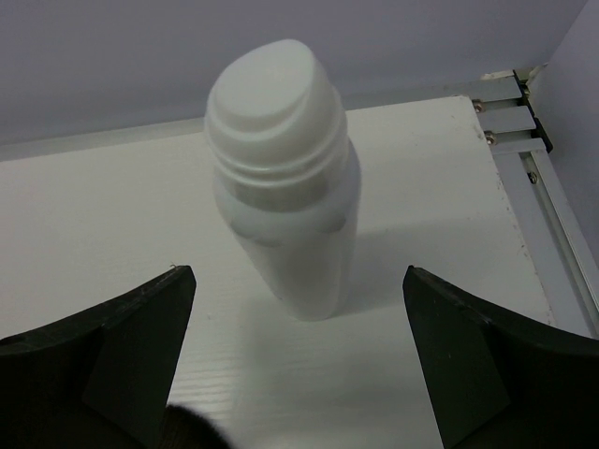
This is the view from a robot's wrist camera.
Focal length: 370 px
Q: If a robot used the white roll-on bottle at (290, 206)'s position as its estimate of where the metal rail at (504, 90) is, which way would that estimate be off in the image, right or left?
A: left
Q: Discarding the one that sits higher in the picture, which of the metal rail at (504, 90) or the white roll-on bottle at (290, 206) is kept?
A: the white roll-on bottle
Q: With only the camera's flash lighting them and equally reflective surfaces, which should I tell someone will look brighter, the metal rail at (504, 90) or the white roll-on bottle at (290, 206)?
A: the white roll-on bottle
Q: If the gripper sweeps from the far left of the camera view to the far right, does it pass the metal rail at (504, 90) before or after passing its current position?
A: after
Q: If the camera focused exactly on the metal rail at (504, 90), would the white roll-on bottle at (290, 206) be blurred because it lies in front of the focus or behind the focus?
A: in front of the focus
